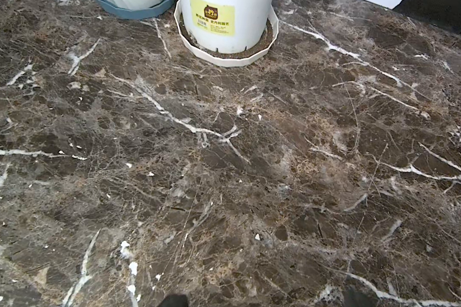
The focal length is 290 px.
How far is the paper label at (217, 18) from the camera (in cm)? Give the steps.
Actual span ≈ 6.0 cm
Opposite edges: (191, 10), (234, 23)
Span in pixels = √((234 - 191)² + (23 - 10)²) = 45 px
Depth = focal length · actual span / span in pixels = 290 · 6.0 / 45 = 38.7 cm
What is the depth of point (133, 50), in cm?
43.1
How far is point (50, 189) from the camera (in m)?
0.329
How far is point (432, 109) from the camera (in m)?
0.482
